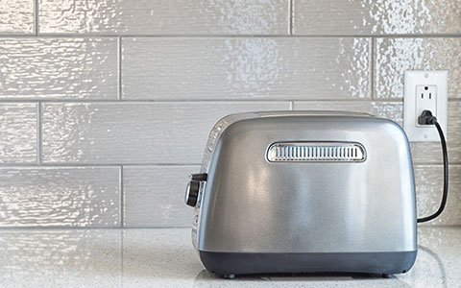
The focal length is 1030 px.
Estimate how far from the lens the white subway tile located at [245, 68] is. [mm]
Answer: Somewhere near 1706 mm.
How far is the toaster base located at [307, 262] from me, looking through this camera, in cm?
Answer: It's about 129 cm away.
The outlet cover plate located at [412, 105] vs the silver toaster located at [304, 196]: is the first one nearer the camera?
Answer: Nope
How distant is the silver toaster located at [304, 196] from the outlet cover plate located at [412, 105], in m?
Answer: About 0.50 m apart.
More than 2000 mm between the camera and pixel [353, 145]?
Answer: Nope
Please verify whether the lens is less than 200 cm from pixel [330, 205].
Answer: Yep
